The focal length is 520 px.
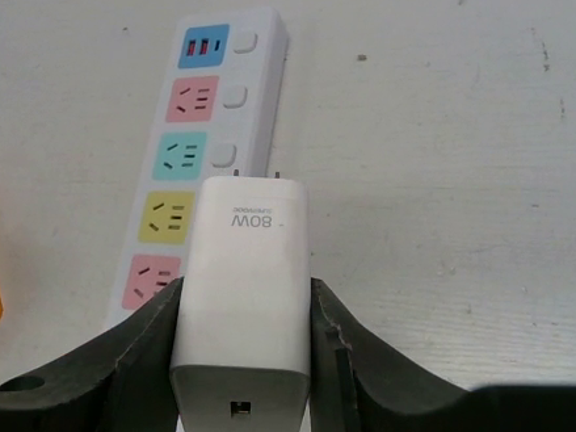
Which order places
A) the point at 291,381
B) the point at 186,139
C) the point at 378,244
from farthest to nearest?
1. the point at 186,139
2. the point at 378,244
3. the point at 291,381

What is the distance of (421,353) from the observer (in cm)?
27.5

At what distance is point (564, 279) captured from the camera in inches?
10.58

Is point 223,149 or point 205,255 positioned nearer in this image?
point 205,255

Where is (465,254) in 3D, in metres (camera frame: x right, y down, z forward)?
(0.098, 0.021, 0.288)

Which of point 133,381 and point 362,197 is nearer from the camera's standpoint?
point 133,381

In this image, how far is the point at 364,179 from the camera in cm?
32.1

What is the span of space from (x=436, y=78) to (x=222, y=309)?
266 mm

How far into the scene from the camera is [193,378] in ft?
0.37

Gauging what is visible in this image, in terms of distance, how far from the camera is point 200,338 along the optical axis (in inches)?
4.39

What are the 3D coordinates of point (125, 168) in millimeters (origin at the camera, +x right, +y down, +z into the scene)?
(-121, -35, 378)

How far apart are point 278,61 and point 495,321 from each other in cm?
21.8

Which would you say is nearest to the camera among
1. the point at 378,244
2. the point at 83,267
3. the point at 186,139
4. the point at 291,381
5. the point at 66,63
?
the point at 291,381

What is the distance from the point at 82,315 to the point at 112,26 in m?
0.25

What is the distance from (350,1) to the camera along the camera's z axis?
37.4 cm

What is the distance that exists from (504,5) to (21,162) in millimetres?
376

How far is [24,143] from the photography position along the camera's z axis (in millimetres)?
419

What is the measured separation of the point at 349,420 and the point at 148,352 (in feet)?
0.15

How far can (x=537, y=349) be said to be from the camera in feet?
0.85

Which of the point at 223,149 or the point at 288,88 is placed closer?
the point at 223,149

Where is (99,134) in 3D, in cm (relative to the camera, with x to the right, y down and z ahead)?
(-14.8, -6.3, 39.8)

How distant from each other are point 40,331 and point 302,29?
0.28 m

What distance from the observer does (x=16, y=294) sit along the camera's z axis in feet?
1.20
